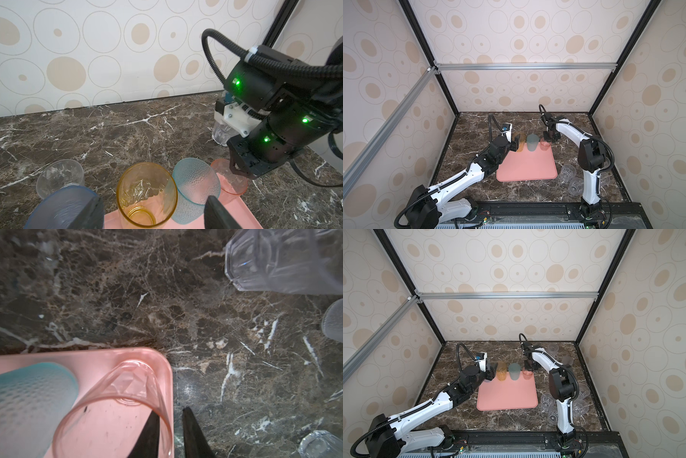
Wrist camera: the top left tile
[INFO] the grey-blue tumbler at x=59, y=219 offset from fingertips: 12 cm left, 11 cm down, 7 cm forward
